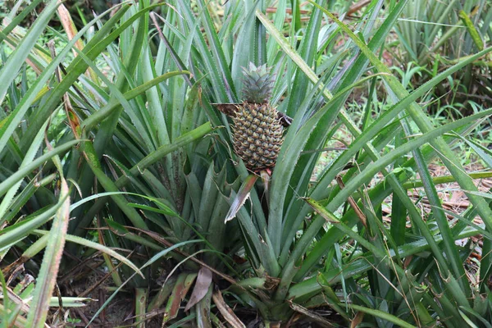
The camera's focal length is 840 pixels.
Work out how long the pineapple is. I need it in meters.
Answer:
0.24m
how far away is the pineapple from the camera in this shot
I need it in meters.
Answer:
1.85m
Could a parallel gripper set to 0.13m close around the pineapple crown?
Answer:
yep
